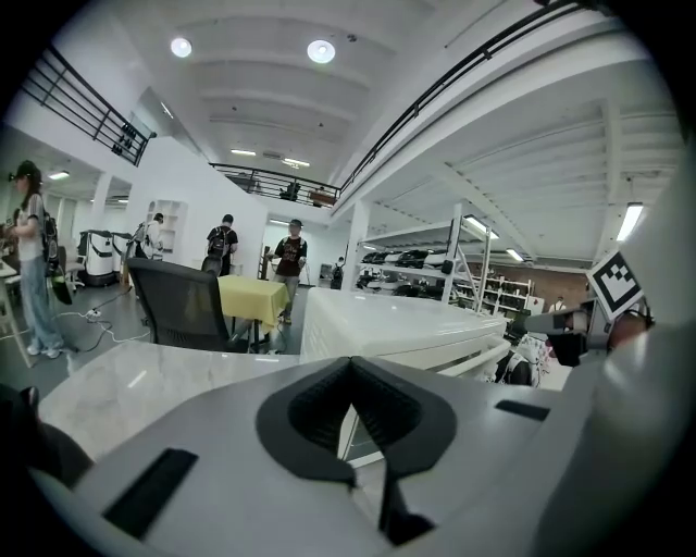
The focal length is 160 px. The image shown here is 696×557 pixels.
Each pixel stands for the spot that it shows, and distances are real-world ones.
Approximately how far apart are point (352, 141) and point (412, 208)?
332.7 cm

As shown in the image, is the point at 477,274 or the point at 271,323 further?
the point at 477,274

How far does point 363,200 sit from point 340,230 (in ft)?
10.11

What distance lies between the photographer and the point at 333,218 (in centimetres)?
467.0

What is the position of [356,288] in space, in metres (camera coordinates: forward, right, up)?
(2.731, 0.124, -0.172)

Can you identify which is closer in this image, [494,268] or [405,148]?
[405,148]

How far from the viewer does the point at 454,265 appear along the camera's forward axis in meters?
1.10

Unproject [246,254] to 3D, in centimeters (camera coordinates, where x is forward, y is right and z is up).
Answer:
(309.3, -213.7, 51.4)

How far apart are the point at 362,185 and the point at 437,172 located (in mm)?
1422

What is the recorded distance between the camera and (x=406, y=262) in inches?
67.53

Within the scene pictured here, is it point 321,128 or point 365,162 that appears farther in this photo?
point 321,128

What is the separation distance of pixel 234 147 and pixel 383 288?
27.444 feet

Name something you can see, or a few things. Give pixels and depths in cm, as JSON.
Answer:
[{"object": "oven", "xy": [402, 327], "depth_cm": 18.8}]

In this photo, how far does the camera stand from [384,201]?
325.4 cm

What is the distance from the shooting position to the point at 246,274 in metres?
3.14

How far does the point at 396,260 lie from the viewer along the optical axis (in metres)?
1.86

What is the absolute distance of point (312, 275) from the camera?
5.80 meters

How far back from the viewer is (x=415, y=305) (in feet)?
1.18
